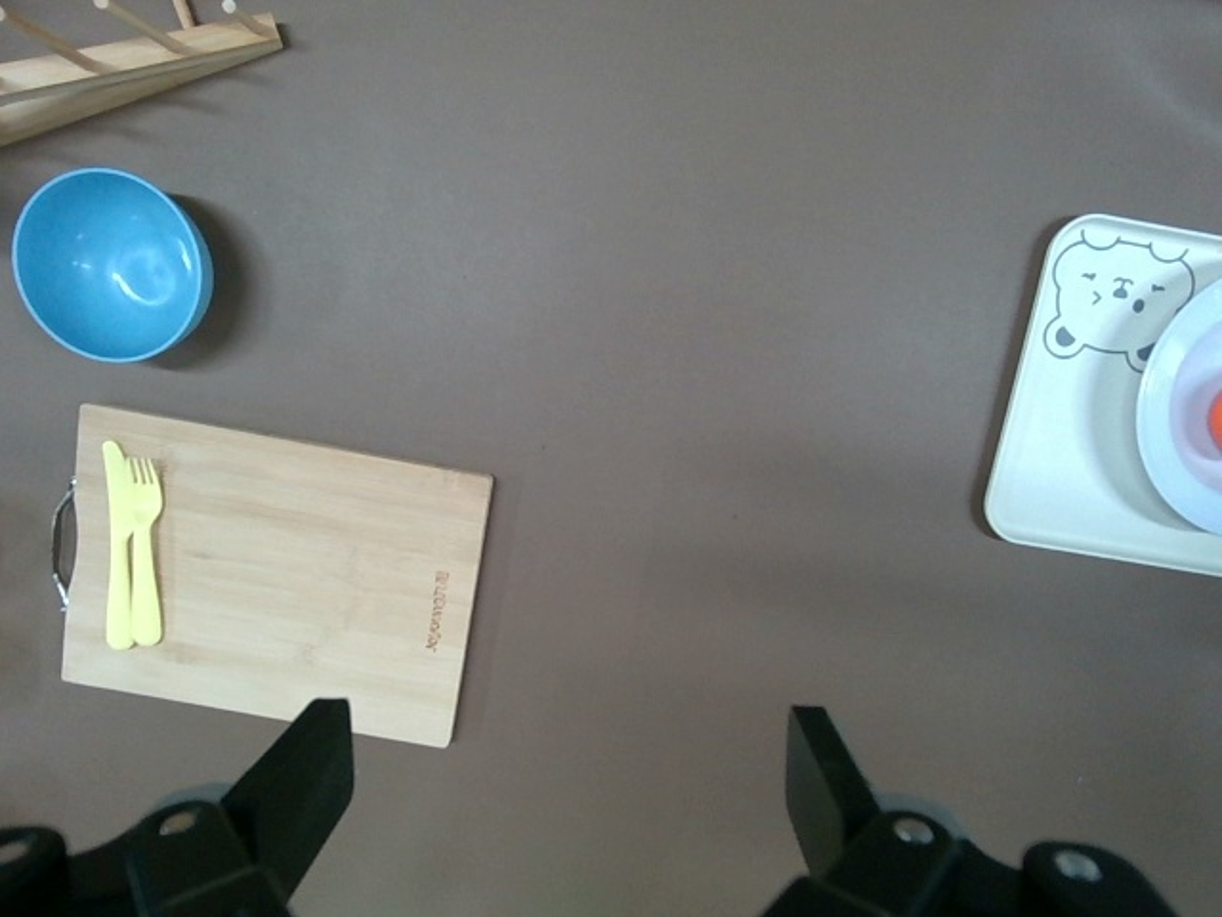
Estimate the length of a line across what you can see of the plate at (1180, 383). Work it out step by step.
Physical span ~ 16.2 cm
Edge pixels: (1179, 314), (1179, 512)
Span in the image = 512 - 314 = 198 px
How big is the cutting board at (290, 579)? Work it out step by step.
Physical span ~ 32.3 cm
Edge pixels: (78, 542), (471, 612)
Span in the image = sqrt((471 - 78)**2 + (612 - 542)**2) = 399 px
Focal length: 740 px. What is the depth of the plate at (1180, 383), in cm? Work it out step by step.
Distance = focal length * physical span / span in the image = 740 * 16.2 / 198 = 60.5 cm
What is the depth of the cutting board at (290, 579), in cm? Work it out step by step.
Distance = focal length * physical span / span in the image = 740 * 32.3 / 399 = 59.9 cm
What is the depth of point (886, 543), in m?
0.619
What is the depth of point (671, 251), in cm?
57.8
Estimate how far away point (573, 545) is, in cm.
61.4
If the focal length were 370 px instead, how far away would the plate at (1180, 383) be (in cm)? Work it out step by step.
Distance = focal length * physical span / span in the image = 370 * 16.2 / 198 = 30.3 cm
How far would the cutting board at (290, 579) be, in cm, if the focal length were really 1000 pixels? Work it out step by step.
Distance = focal length * physical span / span in the image = 1000 * 32.3 / 399 = 81.0 cm
